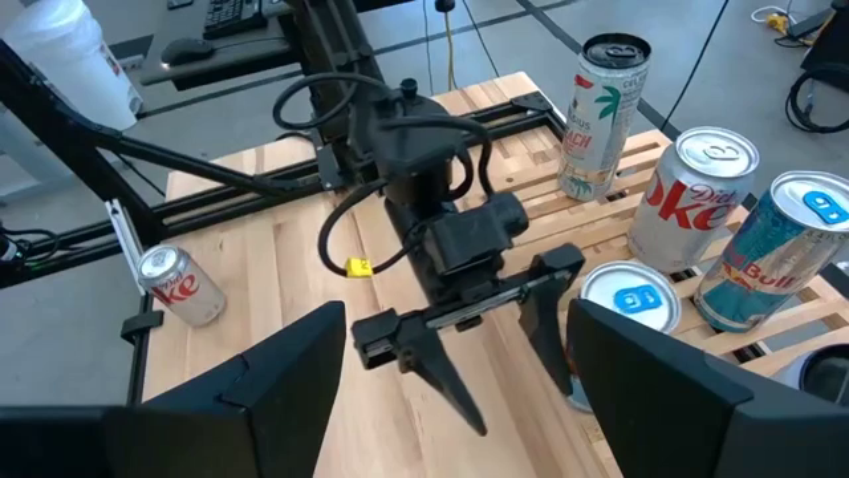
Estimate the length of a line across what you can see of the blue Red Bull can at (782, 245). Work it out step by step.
Real size: about 13.7 cm
Opposite edges: (719, 327), (836, 176)
Size in the image = sqrt((836 - 719)^2 + (327 - 176)^2) = 191 px
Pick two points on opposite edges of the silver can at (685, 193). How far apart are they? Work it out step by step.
Real size: about 6.4 cm
Opposite edges: (655, 172), (724, 222)
Size in the image = sqrt((724 - 655)^2 + (222 - 172)^2) = 85 px
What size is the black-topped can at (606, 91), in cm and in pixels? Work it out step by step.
Real size: about 15.8 cm
Opposite edges: (584, 199), (619, 33)
Size in the image = sqrt((619 - 584)^2 + (199 - 33)^2) = 170 px
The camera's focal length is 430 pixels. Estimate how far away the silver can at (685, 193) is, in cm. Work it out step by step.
Depth = focal length * real size / size in the image = 430 * 6.4 / 85 = 32.4 cm
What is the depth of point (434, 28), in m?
2.855
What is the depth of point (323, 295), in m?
0.629
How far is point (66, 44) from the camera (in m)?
2.143
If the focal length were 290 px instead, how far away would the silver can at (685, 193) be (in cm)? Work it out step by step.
Depth = focal length * real size / size in the image = 290 * 6.4 / 85 = 21.8 cm
